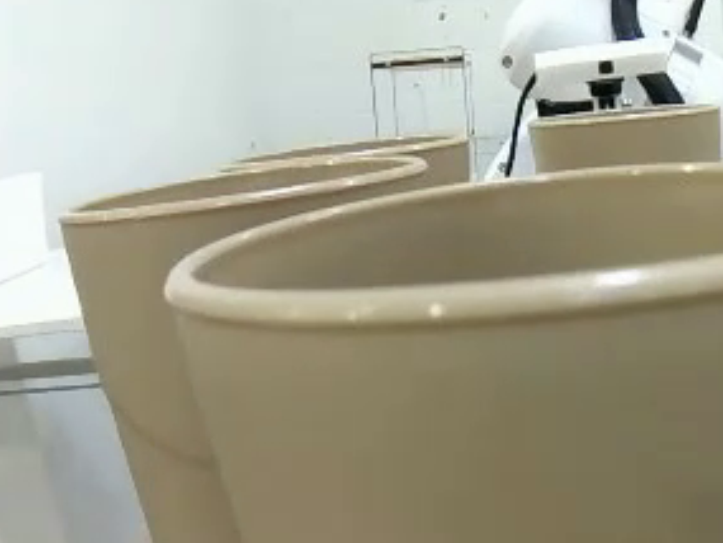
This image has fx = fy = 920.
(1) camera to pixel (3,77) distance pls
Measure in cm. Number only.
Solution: 179.4
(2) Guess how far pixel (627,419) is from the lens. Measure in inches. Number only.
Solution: 2.3
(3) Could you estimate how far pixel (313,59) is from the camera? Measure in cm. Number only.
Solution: 345.4
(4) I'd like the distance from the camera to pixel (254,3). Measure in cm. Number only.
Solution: 344.0
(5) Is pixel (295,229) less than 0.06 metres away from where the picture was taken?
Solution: No
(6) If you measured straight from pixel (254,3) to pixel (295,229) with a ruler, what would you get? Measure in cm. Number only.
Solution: 350.5
